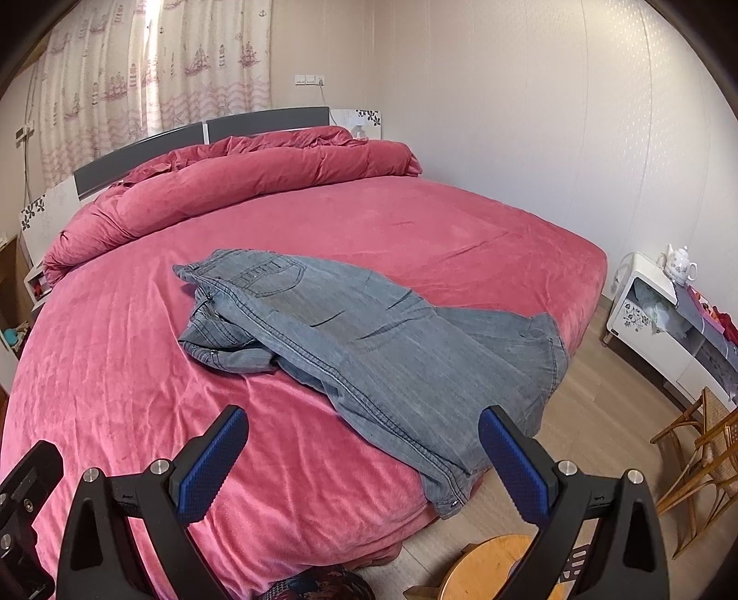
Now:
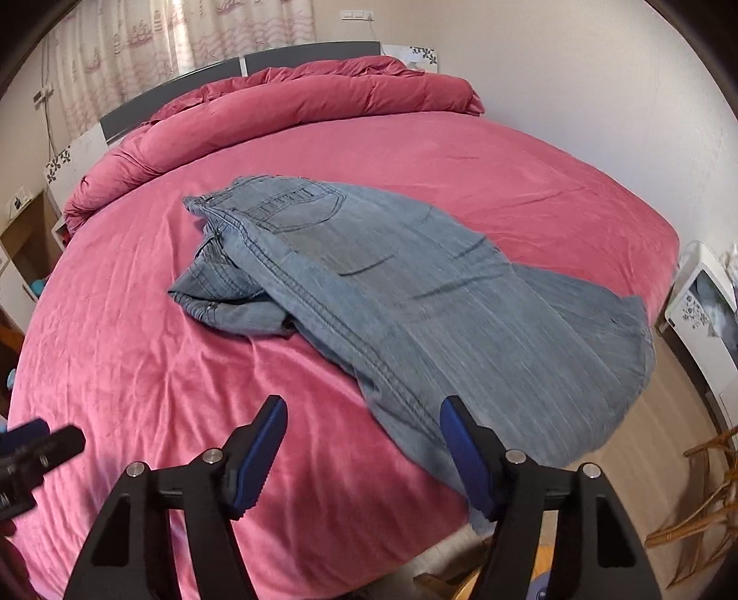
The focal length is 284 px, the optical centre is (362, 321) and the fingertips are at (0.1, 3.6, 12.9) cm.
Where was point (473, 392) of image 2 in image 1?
[406, 394]
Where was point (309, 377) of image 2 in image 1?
[292, 399]
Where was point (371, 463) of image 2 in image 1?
[343, 450]
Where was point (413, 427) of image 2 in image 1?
[368, 419]
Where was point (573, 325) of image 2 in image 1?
[485, 344]
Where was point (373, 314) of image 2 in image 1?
[334, 349]
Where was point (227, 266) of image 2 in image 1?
[224, 322]
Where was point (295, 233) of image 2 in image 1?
[270, 298]
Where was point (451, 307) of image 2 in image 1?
[387, 341]
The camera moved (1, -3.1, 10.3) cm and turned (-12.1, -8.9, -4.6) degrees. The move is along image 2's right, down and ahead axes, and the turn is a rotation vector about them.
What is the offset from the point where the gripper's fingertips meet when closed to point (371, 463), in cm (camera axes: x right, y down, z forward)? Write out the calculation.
Match in image 1: (343, 450)
Lens distortion: small
Without the rotation = (343, 450) rotated by (12.1, 8.9, 4.6) degrees = (380, 383)
Disparity in y = 383 - 463 = -80 px
Pixels from centre = 383 - 321 = 62 px
Depth = (focal length × move down - pixels from centre × move ahead) / disparity = (284 × (-3.1) - 62 × 10.3) / (-80) = (-880.4 - 638.6) / (-80) = -1519 / (-80) = 19.0 cm
Right of the camera ≈ 0.6 cm
Down from the camera ≈ 10.3 cm
From the fingertips = (right, down, depth) - fingertips = (0.6, 10.3, 19.0) - (0.1, 3.6, 12.9) = (0.5, 6.7, 6.1) cm
Would closing now pinch that exact spot? no
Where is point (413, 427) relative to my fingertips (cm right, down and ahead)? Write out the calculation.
Match in image 1: (368, 419)
Lens distortion: small
Without the rotation = (368, 419) rotated by (12.1, 8.9, 4.6) degrees = (406, 358)
Disparity in y = 358 - 427 = -69 px
Pixels from centre = 358 - 321 = 37 px
Depth = (focal length × move down - pixels from centre × move ahead) / disparity = (284 × (-3.1) - 37 × 10.3) / (-69) = (-880.4 - 381.1) / (-69) = -1261.5 / (-69) = 18.3 cm
Right of the camera ≈ 3.5 cm
Down from the camera ≈ 7.2 cm
From the fingertips = (right, down, depth) - fingertips = (3.5, 7.2, 18.3) - (0.1, 3.6, 12.9) = (3.4, 3.6, 5.4) cm
Would closing now pinch that exact spot? no
